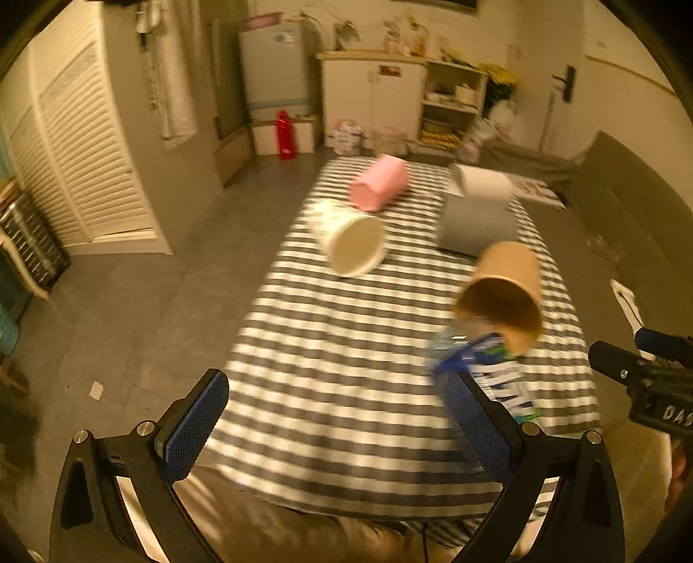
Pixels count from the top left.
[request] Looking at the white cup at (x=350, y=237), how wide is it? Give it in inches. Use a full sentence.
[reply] To grasp the white cup at (x=350, y=237), the gripper must open about 2.5 inches.
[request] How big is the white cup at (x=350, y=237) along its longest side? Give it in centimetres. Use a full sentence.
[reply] In real life, the white cup at (x=350, y=237) is about 9.0 centimetres long.
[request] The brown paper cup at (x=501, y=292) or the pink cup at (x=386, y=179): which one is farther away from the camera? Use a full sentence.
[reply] In terms of distance to the camera, between the brown paper cup at (x=501, y=292) and the pink cup at (x=386, y=179) the larger belongs to the pink cup.
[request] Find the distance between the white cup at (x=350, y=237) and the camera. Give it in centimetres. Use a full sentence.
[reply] The camera is separated from the white cup at (x=350, y=237) by 25.4 centimetres.
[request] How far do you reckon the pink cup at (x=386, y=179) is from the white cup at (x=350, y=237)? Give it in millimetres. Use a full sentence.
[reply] The 3D distance between the pink cup at (x=386, y=179) and the white cup at (x=350, y=237) comes to 151 millimetres.
